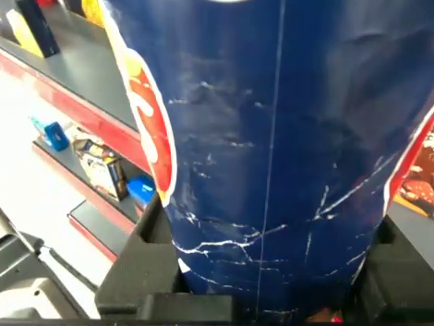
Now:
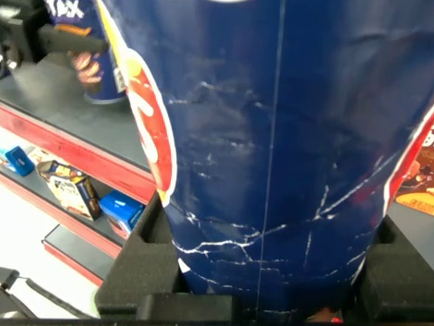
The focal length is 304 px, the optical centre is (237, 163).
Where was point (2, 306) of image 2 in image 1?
[34, 271]
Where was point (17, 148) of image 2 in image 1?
[55, 123]
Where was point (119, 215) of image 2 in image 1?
[145, 199]
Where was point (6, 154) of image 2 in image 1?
[45, 128]
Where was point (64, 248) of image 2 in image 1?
[87, 224]
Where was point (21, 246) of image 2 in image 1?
[48, 216]
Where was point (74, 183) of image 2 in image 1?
[105, 163]
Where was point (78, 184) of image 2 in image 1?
[109, 164]
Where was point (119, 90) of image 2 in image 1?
hidden
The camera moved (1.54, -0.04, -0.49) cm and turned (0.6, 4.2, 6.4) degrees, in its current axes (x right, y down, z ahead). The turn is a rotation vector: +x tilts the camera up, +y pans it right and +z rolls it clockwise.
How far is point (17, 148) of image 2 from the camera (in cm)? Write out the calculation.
Same point in image 1: (55, 123)
Lens distortion: small
Without the rotation = (55, 123) rotated by (-0.6, -4.2, -6.4) degrees = (20, 147)
Disparity in x = 20 − 17 = 3 px, too small to triangulate
Depth by eye ≈ 87.4 cm
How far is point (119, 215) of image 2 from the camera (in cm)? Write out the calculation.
Same point in image 1: (145, 199)
Lens distortion: small
Without the rotation = (145, 199) rotated by (-0.6, -4.2, -6.4) degrees = (125, 215)
Disparity in x = 125 − 119 = 6 px, too small to triangulate
Depth by eye ≈ 66.9 cm
